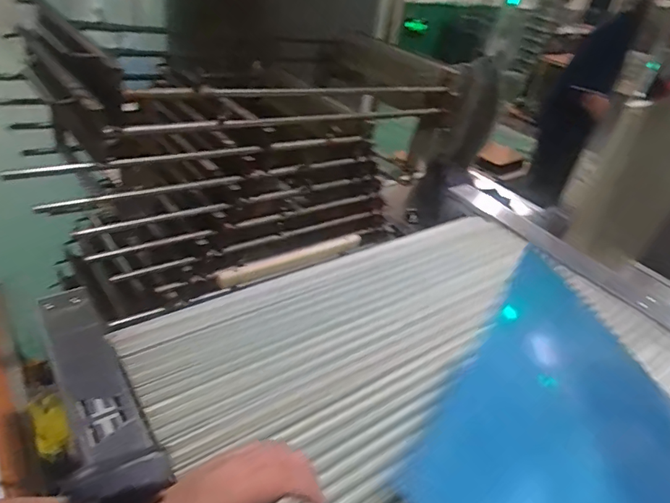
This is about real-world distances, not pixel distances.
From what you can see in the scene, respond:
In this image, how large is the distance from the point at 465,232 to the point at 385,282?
0.25m

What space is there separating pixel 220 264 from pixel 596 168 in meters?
0.72

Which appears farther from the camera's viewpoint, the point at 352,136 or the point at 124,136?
the point at 352,136

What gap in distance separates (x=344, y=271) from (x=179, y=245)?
292 mm

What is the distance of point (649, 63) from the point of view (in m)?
0.81

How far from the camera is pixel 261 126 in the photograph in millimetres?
814

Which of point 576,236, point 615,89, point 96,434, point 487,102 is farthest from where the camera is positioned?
point 487,102

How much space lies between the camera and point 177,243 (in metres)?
0.83

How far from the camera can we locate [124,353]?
0.59m

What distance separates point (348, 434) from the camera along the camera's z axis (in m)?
0.54

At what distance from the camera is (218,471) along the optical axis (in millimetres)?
376

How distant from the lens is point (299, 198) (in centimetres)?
95.1

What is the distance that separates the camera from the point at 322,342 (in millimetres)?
644

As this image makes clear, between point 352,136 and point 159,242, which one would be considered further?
point 352,136

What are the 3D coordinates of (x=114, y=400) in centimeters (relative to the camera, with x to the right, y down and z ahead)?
(-23.7, 15.9, 51.6)

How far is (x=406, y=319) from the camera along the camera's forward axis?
27.76 inches

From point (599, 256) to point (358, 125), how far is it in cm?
83.2

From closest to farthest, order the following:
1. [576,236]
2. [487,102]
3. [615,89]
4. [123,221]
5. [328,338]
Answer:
[328,338], [123,221], [615,89], [576,236], [487,102]

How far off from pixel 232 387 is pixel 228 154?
1.353 feet

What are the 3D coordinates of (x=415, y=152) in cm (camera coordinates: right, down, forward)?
(18.8, -23.1, 113.6)

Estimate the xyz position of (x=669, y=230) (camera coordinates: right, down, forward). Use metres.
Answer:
(1.473, -0.094, 2.159)

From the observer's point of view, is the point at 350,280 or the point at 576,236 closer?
the point at 350,280

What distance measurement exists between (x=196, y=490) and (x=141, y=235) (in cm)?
51.1
